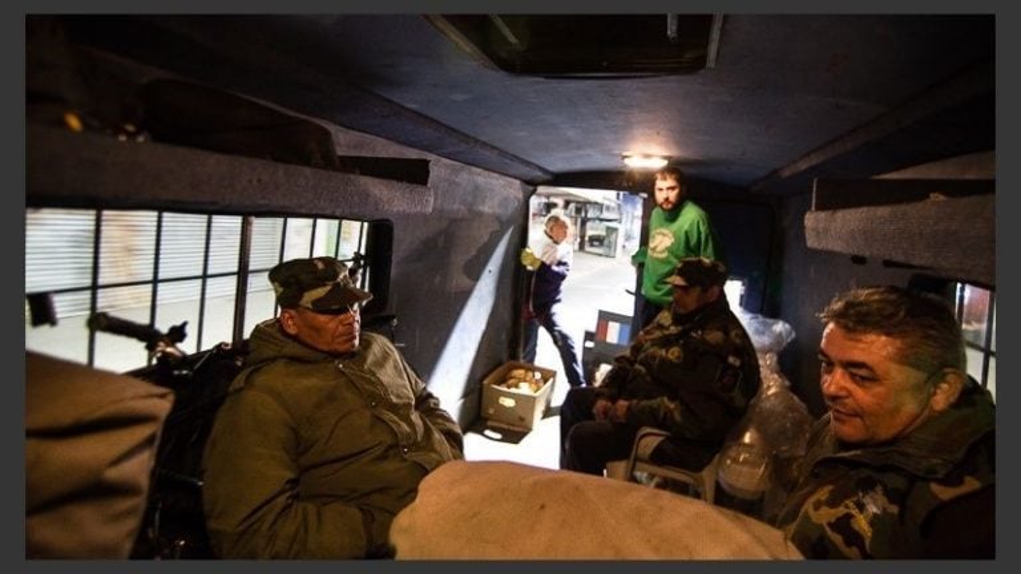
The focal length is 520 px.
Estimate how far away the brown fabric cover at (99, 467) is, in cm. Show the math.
Endpoints: (99, 368), (99, 559)
True span ~ 30.3 cm
Span in the image = 559 - 368 = 191 px
Distance = focal length * true span / span in the image = 520 * 30.3 / 191 = 82.5 cm
